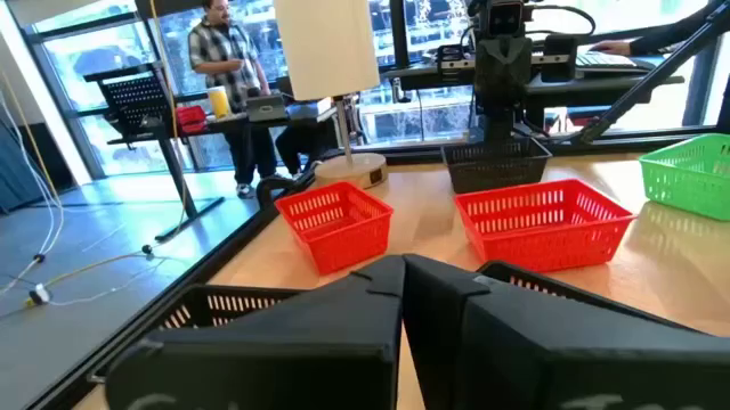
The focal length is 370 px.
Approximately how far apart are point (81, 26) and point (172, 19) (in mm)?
1203

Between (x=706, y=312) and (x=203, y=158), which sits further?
(x=203, y=158)

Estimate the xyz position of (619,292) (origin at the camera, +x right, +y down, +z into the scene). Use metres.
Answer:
(0.241, 0.080, 0.350)

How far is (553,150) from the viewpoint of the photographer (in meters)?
0.727

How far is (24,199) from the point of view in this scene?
4.145m

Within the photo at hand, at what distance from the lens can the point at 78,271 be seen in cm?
265.5

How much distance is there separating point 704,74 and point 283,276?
2795 millimetres

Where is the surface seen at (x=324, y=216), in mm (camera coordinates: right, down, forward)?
(-68, 13, 576)

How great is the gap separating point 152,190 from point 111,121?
1.728 meters

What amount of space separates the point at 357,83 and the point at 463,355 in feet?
2.062

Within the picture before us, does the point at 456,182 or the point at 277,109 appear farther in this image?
the point at 277,109

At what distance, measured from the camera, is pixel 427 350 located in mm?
80

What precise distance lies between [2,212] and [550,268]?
18.268 feet

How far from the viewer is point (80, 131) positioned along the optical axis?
4673mm

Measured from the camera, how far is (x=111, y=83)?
2464mm

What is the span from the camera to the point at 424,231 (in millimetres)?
527

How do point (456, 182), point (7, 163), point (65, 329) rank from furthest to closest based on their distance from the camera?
point (7, 163) → point (65, 329) → point (456, 182)

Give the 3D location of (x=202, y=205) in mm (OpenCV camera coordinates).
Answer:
(-1562, -29, 3470)

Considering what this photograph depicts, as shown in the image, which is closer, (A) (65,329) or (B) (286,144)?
(A) (65,329)

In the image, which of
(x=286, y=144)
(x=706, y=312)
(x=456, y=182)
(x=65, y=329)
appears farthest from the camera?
(x=286, y=144)

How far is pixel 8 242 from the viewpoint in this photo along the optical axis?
11.126ft

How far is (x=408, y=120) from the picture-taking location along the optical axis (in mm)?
3204

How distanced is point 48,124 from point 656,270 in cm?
588.8
